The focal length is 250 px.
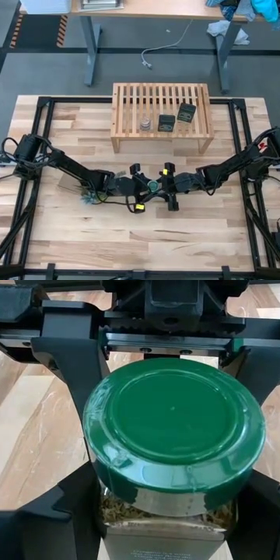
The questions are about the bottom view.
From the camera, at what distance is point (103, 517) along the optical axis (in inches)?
2.87

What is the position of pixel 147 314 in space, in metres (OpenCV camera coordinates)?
(0.003, -0.043, 0.105)

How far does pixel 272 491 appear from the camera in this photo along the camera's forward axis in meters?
0.07

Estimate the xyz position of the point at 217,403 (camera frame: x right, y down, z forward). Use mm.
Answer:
(21, -4, 69)

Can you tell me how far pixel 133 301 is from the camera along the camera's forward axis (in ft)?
0.36

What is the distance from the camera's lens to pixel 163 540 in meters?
0.07

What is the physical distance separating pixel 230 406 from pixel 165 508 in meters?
0.03

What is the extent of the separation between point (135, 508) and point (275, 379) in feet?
0.26

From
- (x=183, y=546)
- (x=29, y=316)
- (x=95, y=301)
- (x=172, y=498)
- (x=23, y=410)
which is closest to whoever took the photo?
(x=172, y=498)

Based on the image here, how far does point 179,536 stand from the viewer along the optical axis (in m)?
0.07

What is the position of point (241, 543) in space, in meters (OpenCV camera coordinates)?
(0.030, 0.037, 0.076)

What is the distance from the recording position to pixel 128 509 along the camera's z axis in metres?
0.07

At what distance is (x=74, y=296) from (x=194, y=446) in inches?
16.59

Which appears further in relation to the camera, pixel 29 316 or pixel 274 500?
pixel 29 316

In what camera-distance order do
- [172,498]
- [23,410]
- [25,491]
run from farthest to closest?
[23,410], [25,491], [172,498]

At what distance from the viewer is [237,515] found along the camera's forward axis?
0.08 meters

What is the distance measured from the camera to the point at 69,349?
0.352ft

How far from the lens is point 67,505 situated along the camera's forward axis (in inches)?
2.38

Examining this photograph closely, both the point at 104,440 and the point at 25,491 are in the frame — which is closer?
the point at 104,440

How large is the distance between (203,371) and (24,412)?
0.651 ft

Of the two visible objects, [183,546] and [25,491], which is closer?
[183,546]

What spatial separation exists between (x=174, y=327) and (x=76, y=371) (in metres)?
0.05
